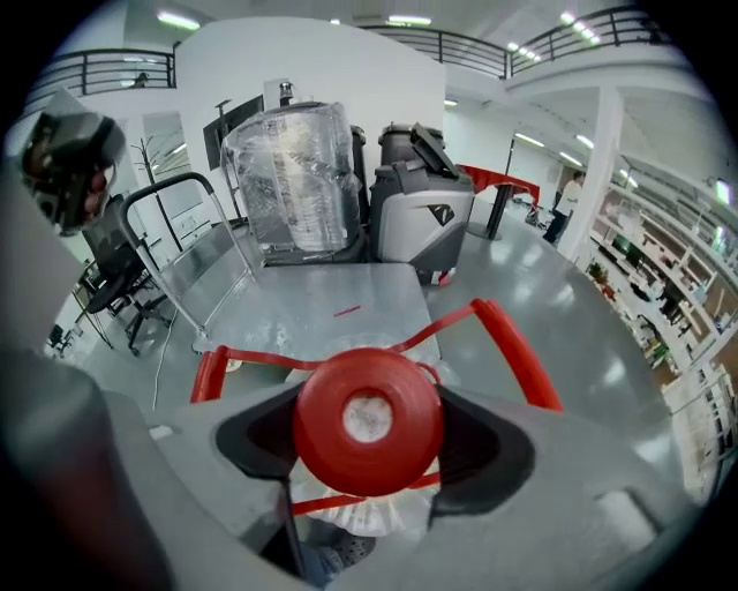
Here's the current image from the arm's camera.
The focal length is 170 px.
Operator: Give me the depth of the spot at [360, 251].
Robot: Approximately 1175 mm
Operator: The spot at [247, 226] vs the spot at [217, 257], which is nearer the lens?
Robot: The spot at [217, 257]
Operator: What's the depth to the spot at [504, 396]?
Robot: Approximately 609 mm
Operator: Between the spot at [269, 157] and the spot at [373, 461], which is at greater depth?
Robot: The spot at [269, 157]
